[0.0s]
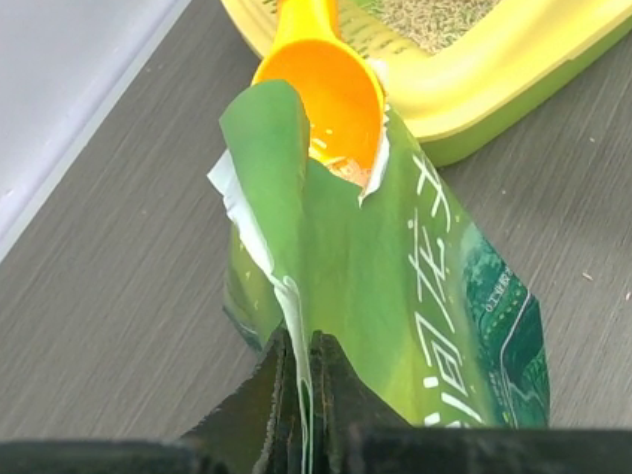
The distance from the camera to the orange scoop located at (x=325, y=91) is 237 millimetres.
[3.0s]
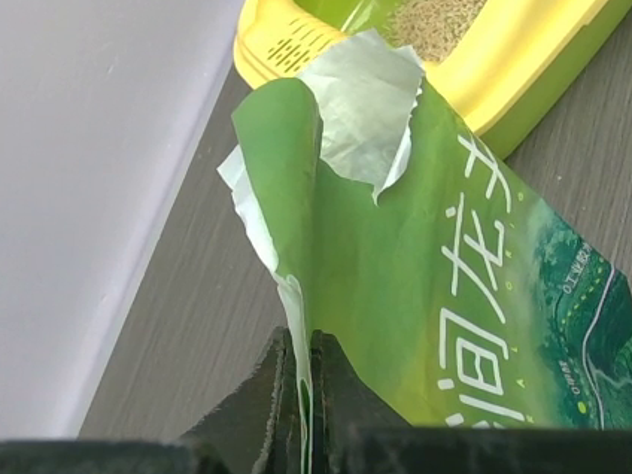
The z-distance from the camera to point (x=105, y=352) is 585 millimetres.
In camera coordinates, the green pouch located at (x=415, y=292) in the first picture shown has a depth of 192 millimetres.
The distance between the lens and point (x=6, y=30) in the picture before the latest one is 505 millimetres.
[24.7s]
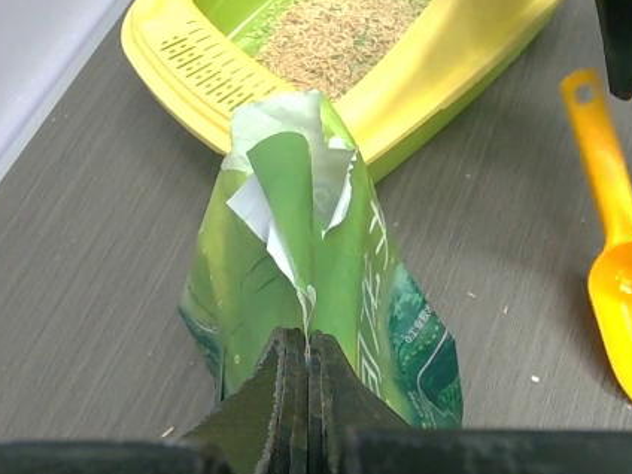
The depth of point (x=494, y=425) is 394 millimetres.
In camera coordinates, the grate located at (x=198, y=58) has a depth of 465 millimetres.
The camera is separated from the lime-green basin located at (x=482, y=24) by 417 millimetres.
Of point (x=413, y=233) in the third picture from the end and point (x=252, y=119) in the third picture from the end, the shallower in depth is point (x=252, y=119) in the third picture from the end.
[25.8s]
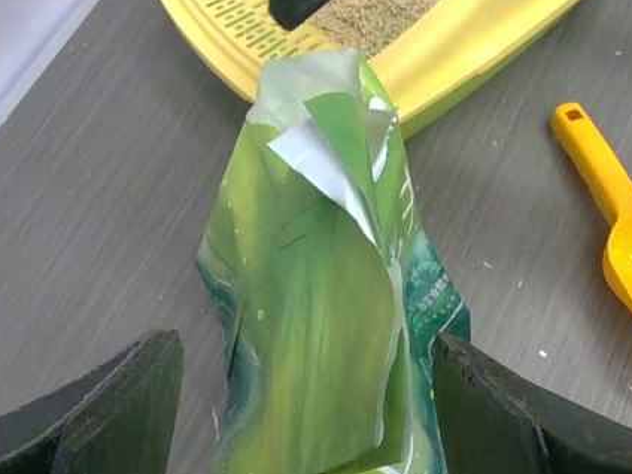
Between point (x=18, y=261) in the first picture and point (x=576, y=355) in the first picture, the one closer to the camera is point (x=576, y=355) in the first picture.
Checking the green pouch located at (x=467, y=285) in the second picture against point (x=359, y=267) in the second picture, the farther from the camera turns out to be the green pouch located at (x=467, y=285) in the second picture.
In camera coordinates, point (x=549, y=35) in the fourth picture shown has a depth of 510 millimetres.
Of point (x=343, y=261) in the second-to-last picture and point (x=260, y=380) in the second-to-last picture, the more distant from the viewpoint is point (x=343, y=261) in the second-to-last picture.
